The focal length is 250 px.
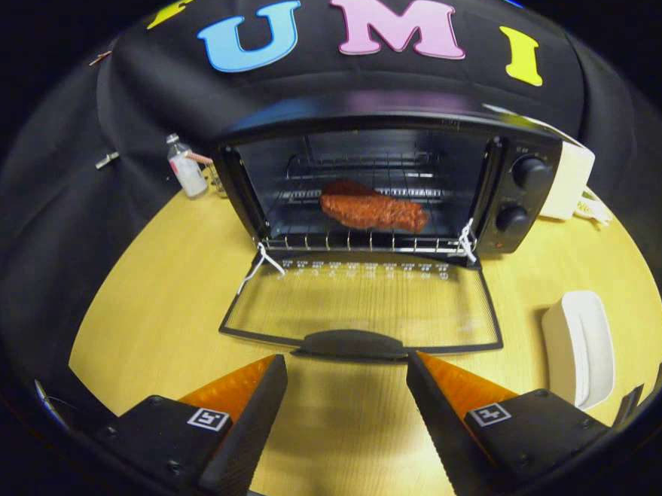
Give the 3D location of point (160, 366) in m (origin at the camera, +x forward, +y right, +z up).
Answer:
(0.221, -0.222, -0.167)

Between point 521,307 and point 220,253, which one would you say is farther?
point 220,253

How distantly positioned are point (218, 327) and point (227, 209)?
27.3 cm

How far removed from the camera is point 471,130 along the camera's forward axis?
0.149 metres

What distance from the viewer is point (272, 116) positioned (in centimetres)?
20.4

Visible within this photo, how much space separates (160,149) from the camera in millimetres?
648

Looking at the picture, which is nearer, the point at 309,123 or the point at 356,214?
the point at 309,123

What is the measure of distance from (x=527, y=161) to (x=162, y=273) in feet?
1.690

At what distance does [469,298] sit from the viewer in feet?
0.740

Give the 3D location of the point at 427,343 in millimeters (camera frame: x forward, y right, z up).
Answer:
(200, 89, -101)

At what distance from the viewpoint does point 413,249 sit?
24.3cm

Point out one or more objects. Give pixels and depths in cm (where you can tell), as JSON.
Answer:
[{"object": "small bottle", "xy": [186, 171], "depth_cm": 44.8}, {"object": "black cloth wall", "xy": [72, 204]}]

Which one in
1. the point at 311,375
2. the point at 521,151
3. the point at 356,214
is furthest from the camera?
the point at 356,214

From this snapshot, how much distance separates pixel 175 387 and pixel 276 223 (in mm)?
272

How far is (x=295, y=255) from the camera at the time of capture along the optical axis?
0.925 ft

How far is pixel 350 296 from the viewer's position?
0.258 meters

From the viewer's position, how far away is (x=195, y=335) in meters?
0.251

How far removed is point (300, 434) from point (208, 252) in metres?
0.319
